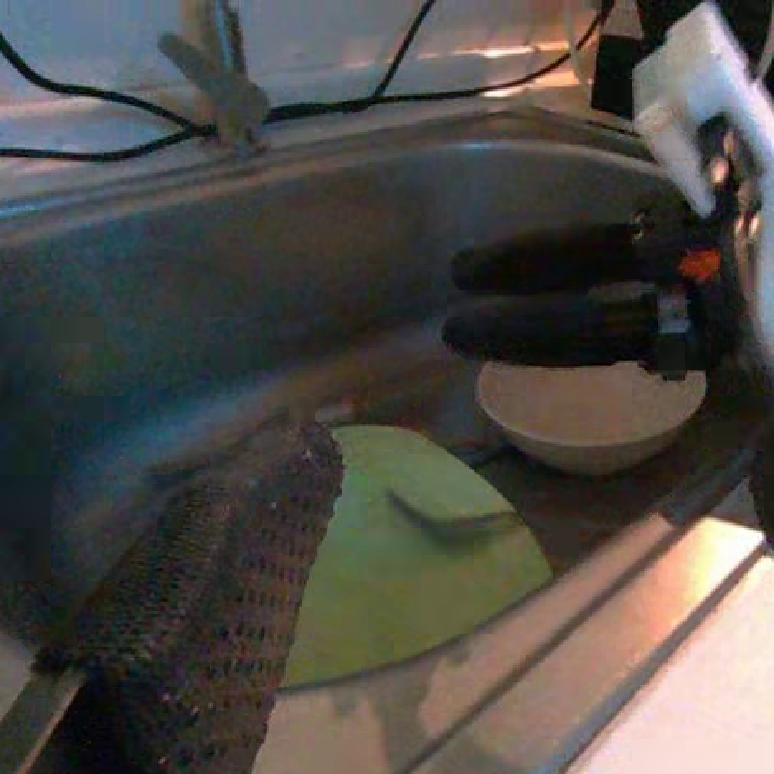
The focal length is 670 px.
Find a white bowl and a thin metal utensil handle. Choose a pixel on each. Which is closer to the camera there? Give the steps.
White bowl: at (596, 420), depth: about 45.6 cm
Thin metal utensil handle: at (17, 741), depth: about 5.2 cm
Depths: 5.2 < 45.6
Closer to the camera: thin metal utensil handle
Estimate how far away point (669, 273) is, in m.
0.214
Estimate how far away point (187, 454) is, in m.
0.455
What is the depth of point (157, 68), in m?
0.437
